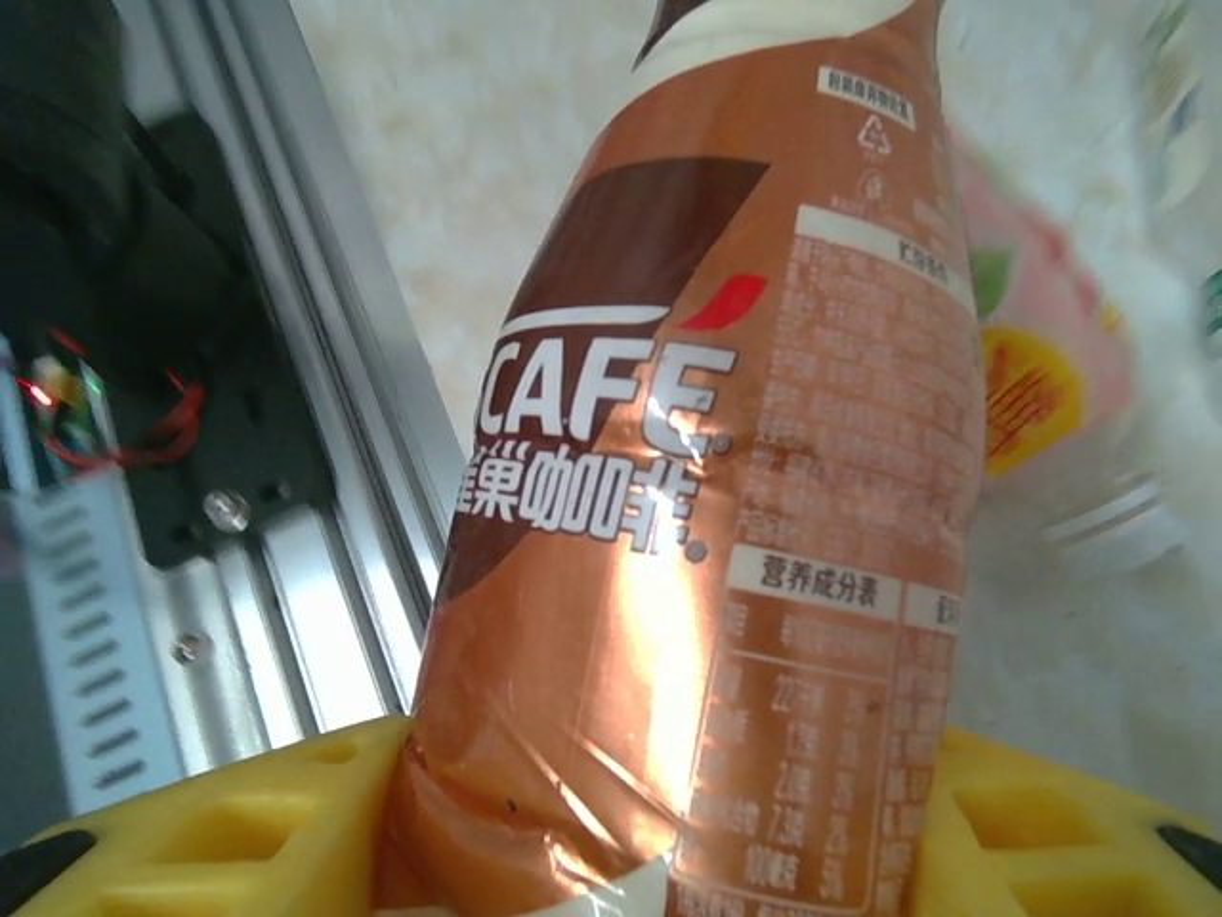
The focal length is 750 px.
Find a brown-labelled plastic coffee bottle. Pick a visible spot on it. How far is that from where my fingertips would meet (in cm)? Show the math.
Where the fingertips would meet: at (616, 750), depth ≈ 9.3 cm
Brown-labelled plastic coffee bottle: at (705, 478), depth ≈ 6.1 cm
Forward = object depth − fingertip depth = 6.1 − 9.3 = -3.2 cm
Right of the fingertips ≈ 0.7 cm
Down from the fingertips ≈ -3.4 cm
Straight-line distance = √(forward² + right² + down²) = √((-3.2)² + 0.7² + (-3.4)²) = 4.7 cm
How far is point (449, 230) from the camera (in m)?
0.303
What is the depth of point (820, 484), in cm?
6.0
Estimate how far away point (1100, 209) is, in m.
0.279
